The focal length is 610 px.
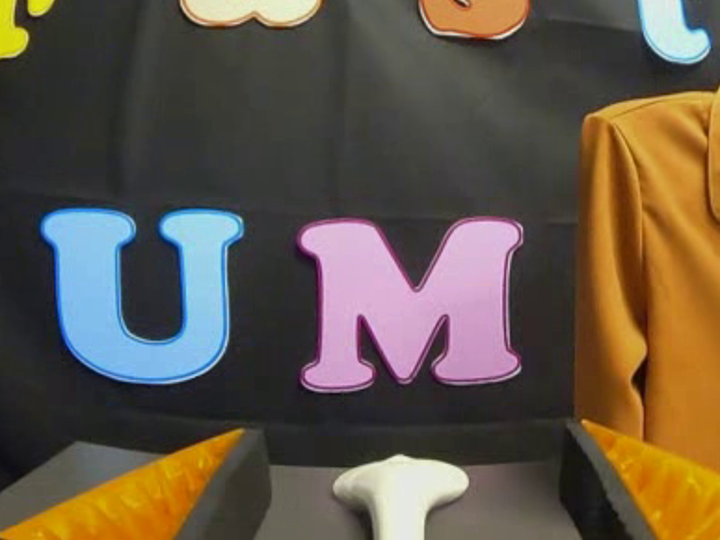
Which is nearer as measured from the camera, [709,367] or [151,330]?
[709,367]

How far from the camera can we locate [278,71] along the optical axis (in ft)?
3.038

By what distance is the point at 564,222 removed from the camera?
1001 mm

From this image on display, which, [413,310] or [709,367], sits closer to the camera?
[709,367]

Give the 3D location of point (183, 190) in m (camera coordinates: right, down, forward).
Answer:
(-0.280, -0.135, 0.925)

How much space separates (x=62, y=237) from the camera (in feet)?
2.969

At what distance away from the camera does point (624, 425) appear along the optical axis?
432 mm

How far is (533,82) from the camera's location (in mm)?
977

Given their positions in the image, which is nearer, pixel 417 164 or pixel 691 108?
pixel 691 108

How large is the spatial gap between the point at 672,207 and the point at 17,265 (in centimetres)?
94.0

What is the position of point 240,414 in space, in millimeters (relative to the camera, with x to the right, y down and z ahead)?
(-195, 274, 963)

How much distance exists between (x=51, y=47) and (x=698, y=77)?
3.986ft

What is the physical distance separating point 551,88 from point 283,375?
719 mm

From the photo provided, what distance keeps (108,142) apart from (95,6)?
0.276m

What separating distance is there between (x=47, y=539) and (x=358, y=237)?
0.879 m

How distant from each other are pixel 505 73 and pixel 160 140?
0.592 m

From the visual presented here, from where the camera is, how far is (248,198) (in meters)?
0.939

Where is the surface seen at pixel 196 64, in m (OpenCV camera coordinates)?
(-0.272, -0.370, 0.907)

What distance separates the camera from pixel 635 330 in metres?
0.443

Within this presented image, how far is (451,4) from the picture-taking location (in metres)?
0.949

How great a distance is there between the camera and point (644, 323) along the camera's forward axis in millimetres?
445
